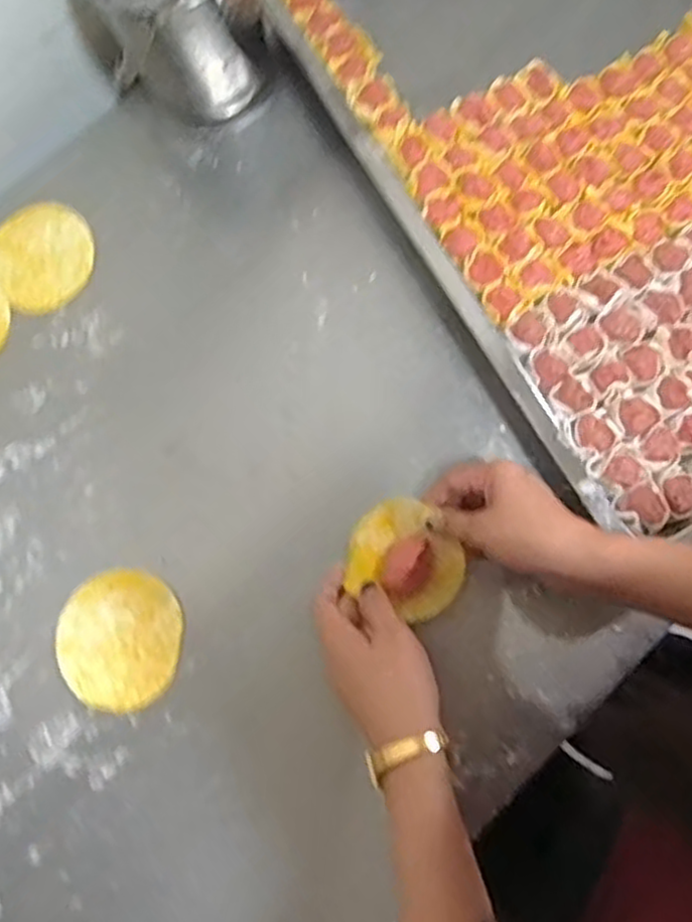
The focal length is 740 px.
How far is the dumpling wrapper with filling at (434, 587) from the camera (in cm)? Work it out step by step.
Opposite edges: (353, 532), (463, 586)
Real size ≈ 8.4 cm
Size in pixels = √((463 − 353)² + (586 − 532)²) = 123 px
Distance from the camera = focal length × real size / size in pixels = 740 × 8.4 / 123 = 50.5 cm
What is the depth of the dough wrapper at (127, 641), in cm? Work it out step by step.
Opposite edges: (119, 569), (119, 714)
Real size ≈ 10.2 cm
Size in pixels = 714 − 569 = 145 px
Distance from the camera = focal length × real size / size in pixels = 740 × 10.2 / 145 = 52.1 cm
